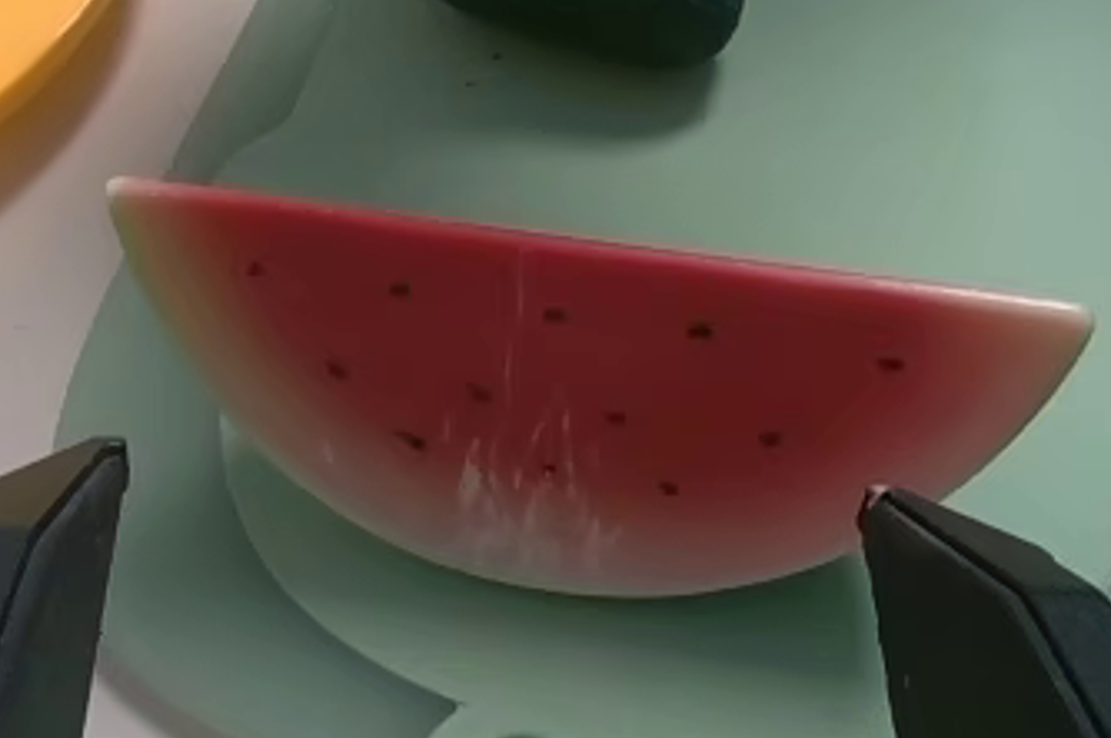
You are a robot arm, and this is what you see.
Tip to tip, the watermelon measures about 4.4 in.
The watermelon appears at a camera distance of 7.3 in.
